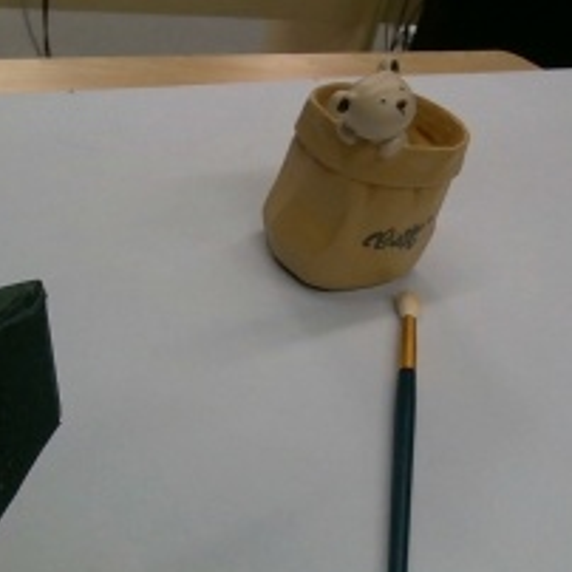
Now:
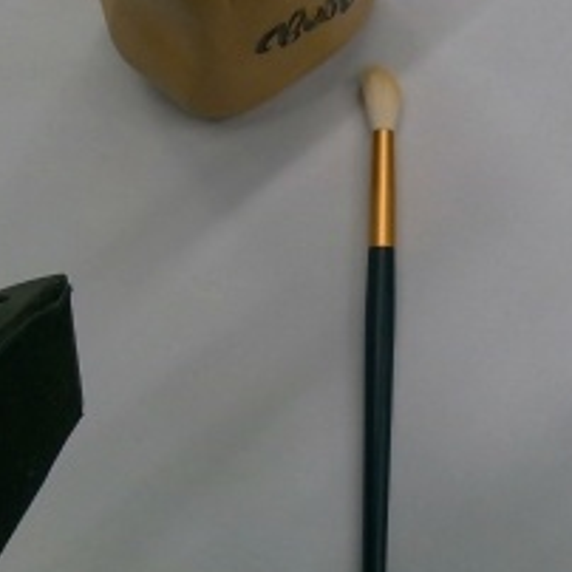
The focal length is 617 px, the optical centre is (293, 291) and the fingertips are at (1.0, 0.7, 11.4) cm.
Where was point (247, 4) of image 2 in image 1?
[372, 210]
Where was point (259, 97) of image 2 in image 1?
[346, 283]
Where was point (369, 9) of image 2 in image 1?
[414, 264]
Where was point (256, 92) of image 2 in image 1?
[349, 272]
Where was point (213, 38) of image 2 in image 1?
[346, 221]
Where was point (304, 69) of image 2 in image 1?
[371, 282]
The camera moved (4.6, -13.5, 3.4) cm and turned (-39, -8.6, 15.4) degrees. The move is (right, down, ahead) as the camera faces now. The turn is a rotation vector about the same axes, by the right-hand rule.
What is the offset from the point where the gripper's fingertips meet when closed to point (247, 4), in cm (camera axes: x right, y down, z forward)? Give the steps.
In image 1: (372, 210)
Lens distortion: small
Without the rotation = (372, 210) rotated by (39, 8.6, -15.4) degrees = (417, -420)
Parallax in y = -420 - 4 = -424 px
Pixels from centre = -420 - 291 = -711 px
Depth = (focal length · move down - pixels from centre · move ahead) / parallax = (617 · (-13.5) - (-711) · 3.4) / (-424) = (-8329.5 - (-2417.4)) / (-424) = -5912.1 / (-424) = 13.9 cm
Right of the camera = (x - centre x) · depth / focal length = (247 - 293) · 13.9 / 617 = -1.0 cm
Down from the camera = (y - centre y) · depth / focal length = (4 - 291) · 13.9 / 617 = -6.5 cm
Offset = (right, down, depth) - fingertips = (-1.0, -6.5, 13.9) - (1.0, 0.7, 11.4) = (-2.0, -7.2, 2.5) cm
Would the fingertips close on that exact spot? no
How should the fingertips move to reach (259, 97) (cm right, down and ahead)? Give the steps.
In image 1: (346, 283)
Lens distortion: small
Without the rotation = (346, 283) rotated by (39, 8.6, -15.4) degrees = (399, -262)
Parallax in y = -262 - 97 = -359 px
Pixels from centre = -262 - 291 = -553 px
Depth = (focal length · move down - pixels from centre · move ahead) / parallax = (617 · (-13.5) - (-553) · 3.4) / (-359) = (-8329.5 - (-1880.2)) / (-359) = -6449.3 / (-359) = 18.0 cm
Right of the camera = (x - centre x) · depth / focal length = (259 - 293) · 18.0 / 617 = -1.0 cm
Down from the camera = (y - centre y) · depth / focal length = (97 - 291) · 18.0 / 617 = -5.7 cm
Offset = (right, down, depth) - fingertips = (-1.0, -5.7, 18.0) - (1.0, 0.7, 11.4) = (-2.0, -6.4, 6.6) cm
Would the fingertips close on that exact spot? no
